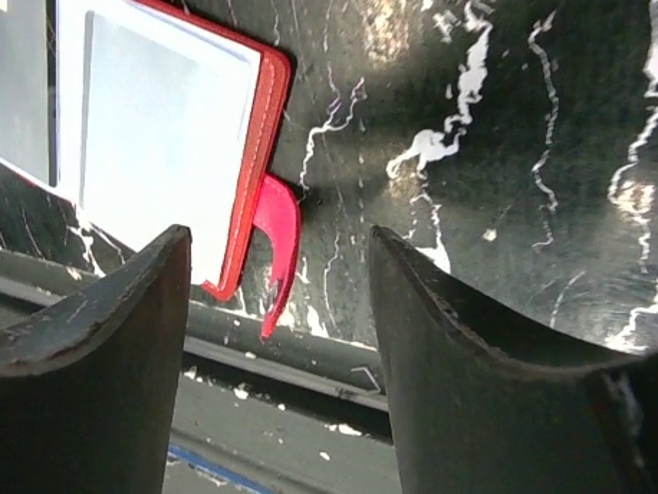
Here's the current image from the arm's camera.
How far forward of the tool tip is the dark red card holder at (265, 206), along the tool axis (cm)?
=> 3.1 centimetres
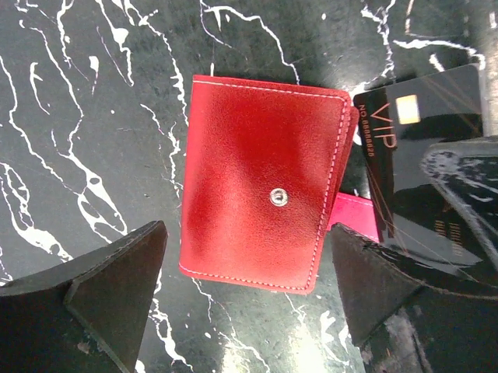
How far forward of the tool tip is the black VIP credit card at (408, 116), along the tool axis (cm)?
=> 2.5 centimetres
